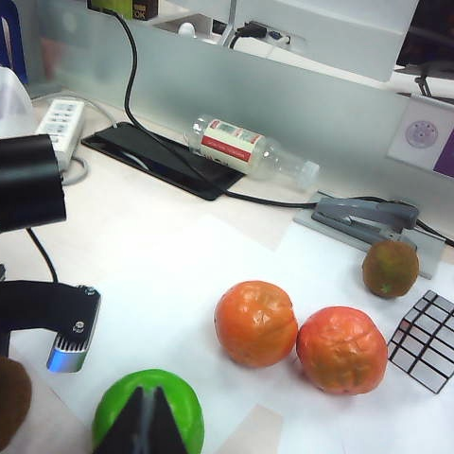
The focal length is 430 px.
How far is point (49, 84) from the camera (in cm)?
88.8
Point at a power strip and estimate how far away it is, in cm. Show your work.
Position in the image: (61, 123)
Opposite edges: (41, 123), (78, 139)
Apparent span = sqrt((78 - 41)**2 + (139 - 123)**2) = 40 px
Physical span ~ 6.1 cm
Distance from the camera = focal length * physical span / apparent span = 430 * 6.1 / 40 = 65.6 cm
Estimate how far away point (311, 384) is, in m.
0.40
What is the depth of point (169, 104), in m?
0.76
